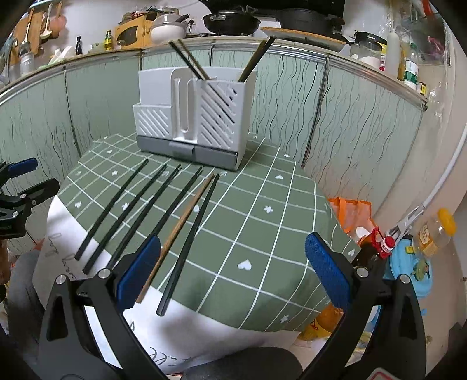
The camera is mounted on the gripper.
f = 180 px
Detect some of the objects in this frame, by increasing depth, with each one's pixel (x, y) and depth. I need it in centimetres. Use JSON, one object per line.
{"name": "brown wooden chopstick", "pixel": [259, 48], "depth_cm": 18.3}
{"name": "black chopstick", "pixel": [260, 52], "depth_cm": 18.8}
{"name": "black chopstick", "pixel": [94, 229], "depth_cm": 19.9}
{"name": "brown wooden chopstick", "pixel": [168, 243], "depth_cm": 20.1}
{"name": "black chopstick", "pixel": [113, 229], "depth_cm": 20.4}
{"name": "white plastic utensil holder", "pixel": [174, 105], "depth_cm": 29.7}
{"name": "orange bag", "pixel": [350, 214], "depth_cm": 56.0}

